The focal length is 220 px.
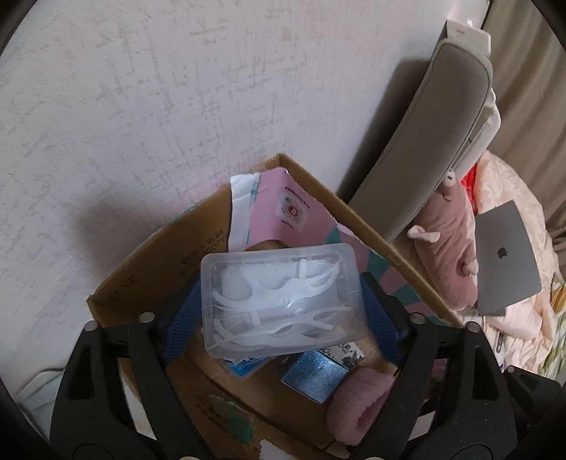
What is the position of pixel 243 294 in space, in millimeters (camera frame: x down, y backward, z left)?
(36, -114, 21)

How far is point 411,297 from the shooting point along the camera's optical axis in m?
0.13

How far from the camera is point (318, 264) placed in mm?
125

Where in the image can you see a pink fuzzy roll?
(360, 406)

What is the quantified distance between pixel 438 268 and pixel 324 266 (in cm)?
36.9

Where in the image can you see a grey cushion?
(435, 142)

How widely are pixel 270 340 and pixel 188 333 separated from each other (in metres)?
0.04

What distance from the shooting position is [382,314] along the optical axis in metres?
0.08

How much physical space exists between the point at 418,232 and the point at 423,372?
0.41 m

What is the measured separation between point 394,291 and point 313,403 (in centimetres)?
13.3

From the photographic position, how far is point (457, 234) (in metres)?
0.36

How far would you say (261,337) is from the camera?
0.11m

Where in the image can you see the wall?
(141, 106)

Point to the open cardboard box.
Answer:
[141, 282]

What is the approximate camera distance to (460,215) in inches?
14.33

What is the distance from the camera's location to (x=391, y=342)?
0.07m

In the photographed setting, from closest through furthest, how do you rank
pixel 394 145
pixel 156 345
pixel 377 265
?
pixel 156 345 → pixel 377 265 → pixel 394 145

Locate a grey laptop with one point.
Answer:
(505, 258)

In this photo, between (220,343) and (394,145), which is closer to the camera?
(220,343)

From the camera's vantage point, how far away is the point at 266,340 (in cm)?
10.7

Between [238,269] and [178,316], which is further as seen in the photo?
[238,269]

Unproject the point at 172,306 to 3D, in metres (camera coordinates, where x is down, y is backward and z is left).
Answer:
(0.035, -0.084, 0.049)
